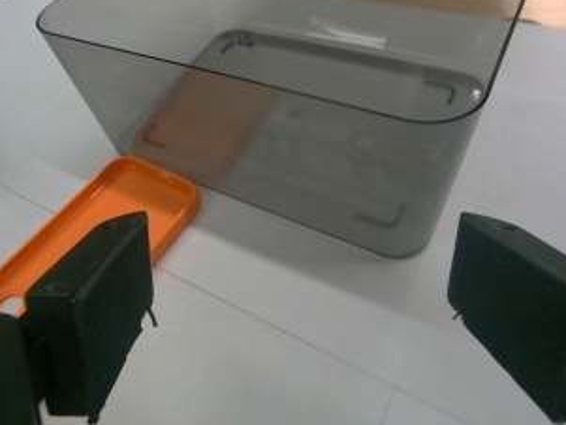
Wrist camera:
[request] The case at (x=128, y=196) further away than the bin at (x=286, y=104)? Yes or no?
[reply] Yes
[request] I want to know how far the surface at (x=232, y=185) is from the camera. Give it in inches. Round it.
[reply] About 10in from the camera.
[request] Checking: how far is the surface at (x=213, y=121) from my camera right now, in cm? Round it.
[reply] That's 20cm.
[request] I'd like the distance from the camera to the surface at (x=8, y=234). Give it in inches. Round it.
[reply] Close to 10in.
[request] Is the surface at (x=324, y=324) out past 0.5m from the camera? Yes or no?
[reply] No
